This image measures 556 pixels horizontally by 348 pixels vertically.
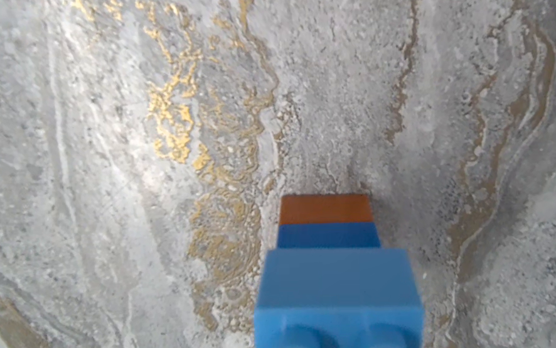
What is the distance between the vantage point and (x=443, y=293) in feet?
0.560

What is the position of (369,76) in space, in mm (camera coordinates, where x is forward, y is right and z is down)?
(139, 32, -31)

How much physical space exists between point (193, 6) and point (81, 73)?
0.136ft

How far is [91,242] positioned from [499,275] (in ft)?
0.522

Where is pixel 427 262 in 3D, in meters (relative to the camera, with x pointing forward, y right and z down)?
(0.165, 0.061, 0.033)

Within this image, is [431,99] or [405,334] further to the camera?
[431,99]

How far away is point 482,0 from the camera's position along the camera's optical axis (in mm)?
127

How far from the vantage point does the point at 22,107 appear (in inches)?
5.89

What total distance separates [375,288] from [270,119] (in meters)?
0.078

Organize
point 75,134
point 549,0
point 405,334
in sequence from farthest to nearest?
point 75,134 → point 549,0 → point 405,334

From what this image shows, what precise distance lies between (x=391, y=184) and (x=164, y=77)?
0.086 metres

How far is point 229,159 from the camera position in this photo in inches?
6.03

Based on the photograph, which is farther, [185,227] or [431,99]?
[185,227]

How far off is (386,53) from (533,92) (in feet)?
0.183

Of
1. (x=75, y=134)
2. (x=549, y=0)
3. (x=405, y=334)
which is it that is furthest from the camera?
(x=75, y=134)

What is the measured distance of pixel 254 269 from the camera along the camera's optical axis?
0.170 metres

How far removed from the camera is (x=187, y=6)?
0.134 m

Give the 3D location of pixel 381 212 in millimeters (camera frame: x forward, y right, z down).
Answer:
(157, 40, 13)

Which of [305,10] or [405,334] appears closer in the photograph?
[405,334]

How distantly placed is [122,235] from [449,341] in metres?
0.139

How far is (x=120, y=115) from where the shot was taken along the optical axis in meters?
0.149

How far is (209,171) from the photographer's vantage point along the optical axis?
0.509 ft

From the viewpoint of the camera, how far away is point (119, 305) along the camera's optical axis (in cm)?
17.9
